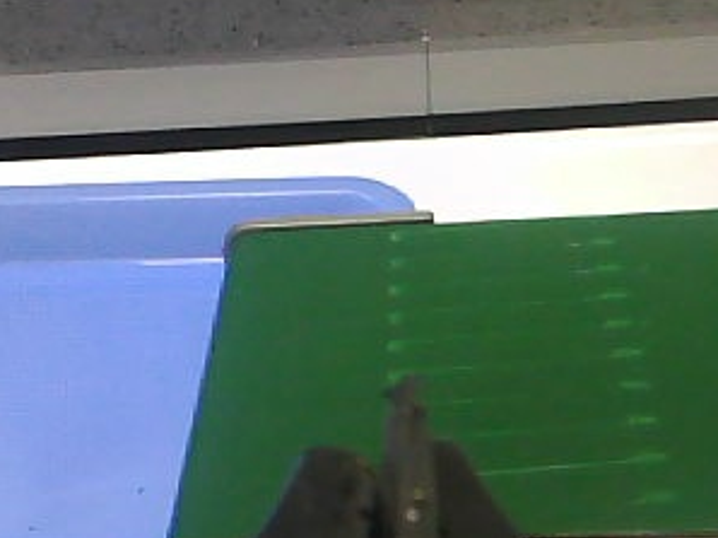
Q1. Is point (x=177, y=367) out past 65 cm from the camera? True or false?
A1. false

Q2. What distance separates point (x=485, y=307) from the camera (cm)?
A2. Around 40.4 cm.

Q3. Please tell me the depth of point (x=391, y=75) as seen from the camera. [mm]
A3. Estimated at 605 mm.

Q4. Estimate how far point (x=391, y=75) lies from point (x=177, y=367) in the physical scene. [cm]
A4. Estimated: 20.3 cm.

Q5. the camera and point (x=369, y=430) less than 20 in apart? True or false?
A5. true

